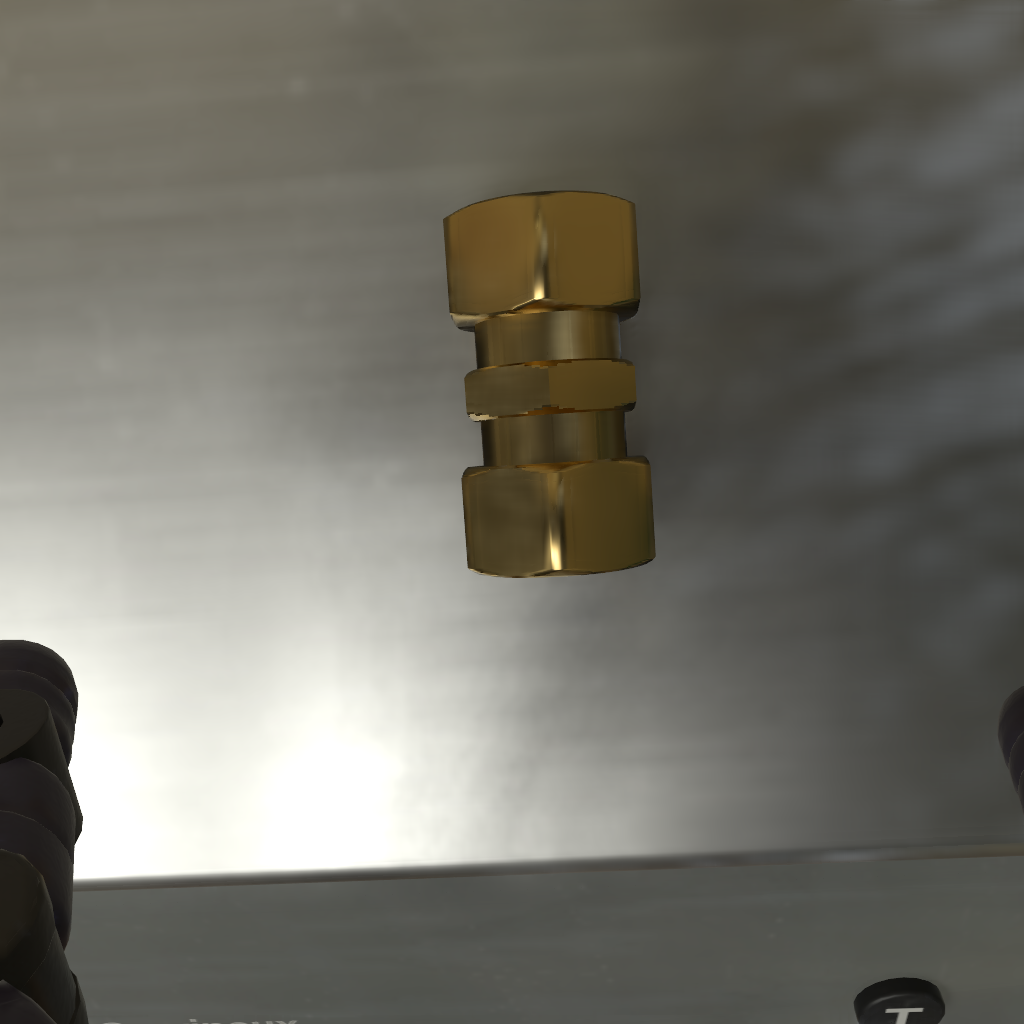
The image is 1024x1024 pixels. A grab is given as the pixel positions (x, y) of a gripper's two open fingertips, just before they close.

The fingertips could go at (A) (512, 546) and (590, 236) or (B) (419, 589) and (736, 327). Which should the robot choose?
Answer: B

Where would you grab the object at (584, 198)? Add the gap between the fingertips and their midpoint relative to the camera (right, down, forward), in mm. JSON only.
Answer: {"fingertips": [[394, 405], [711, 380]], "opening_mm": 49, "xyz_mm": [6, -18, 153]}

